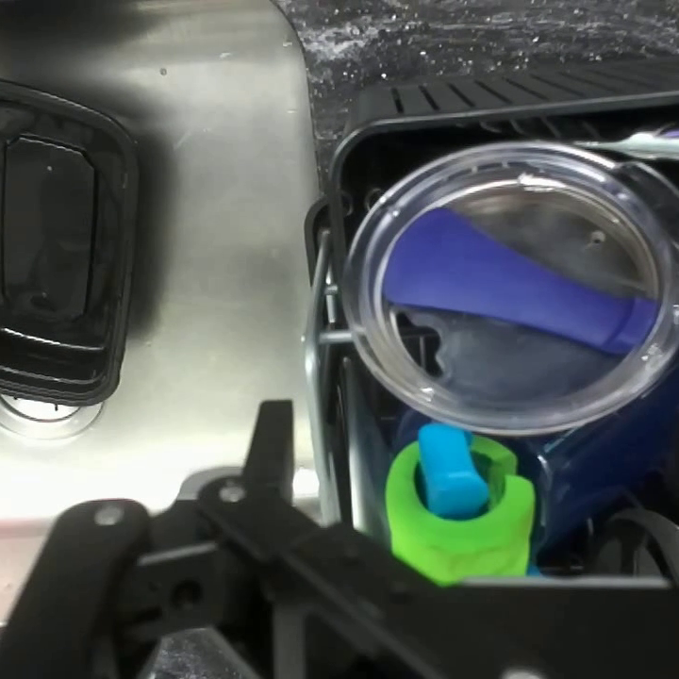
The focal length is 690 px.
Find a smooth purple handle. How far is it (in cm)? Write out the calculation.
Pixel: (453, 272)
Edge pixels: (393, 250), (656, 311)
Size in pixels = √((656 - 393)² + (311 - 250)²) = 270 px
Real size ≈ 7.1 cm
Depth = focal length × real size / size in pixels = 690 × 7.1 / 270 = 18.1 cm
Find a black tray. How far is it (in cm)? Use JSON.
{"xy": [16, 161], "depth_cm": 48.9}
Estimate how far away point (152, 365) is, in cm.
57.3
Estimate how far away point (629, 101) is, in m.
0.171
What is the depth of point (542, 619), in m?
0.089
